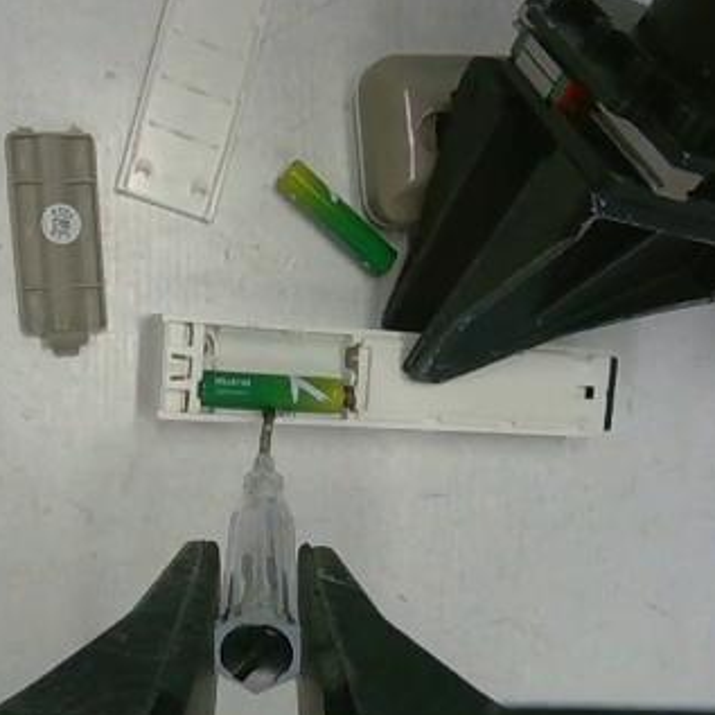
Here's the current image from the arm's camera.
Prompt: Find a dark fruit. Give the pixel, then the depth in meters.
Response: I can't spot any dark fruit.

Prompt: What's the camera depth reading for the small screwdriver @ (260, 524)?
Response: 0.144 m

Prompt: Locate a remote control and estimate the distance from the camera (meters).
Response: (461, 395), 0.270 m

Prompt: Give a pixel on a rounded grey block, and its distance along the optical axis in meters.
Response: (395, 129), 0.258 m

